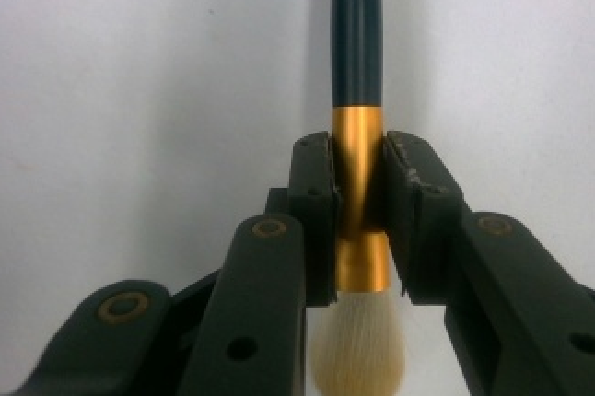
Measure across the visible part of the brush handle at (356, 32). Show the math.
Real span ~ 1.1 cm
Endpoints: (332, 32), (380, 32)
Span in pixels = 380 - 332 = 48 px
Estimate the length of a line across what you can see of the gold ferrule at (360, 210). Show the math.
Real span ~ 4.3 cm
Endpoints: (358, 105), (362, 291)
Span in pixels = sqrt((362 - 358)**2 + (291 - 105)**2) = 186 px
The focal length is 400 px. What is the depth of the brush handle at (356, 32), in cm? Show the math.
Distance = focal length * real span / span in pixels = 400 * 1.1 / 48 = 9.2 cm
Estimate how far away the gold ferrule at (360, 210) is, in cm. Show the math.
Distance = focal length * real span / span in pixels = 400 * 4.3 / 186 = 9.2 cm
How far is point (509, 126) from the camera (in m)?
0.125
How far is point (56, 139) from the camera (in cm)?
12.6
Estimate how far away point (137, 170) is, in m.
0.128
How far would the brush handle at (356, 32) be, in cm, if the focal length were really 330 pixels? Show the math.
Distance = focal length * real span / span in pixels = 330 * 1.1 / 48 = 7.6 cm
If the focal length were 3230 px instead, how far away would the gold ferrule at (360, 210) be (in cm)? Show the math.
Distance = focal length * real span / span in pixels = 3230 * 4.3 / 186 = 74.7 cm
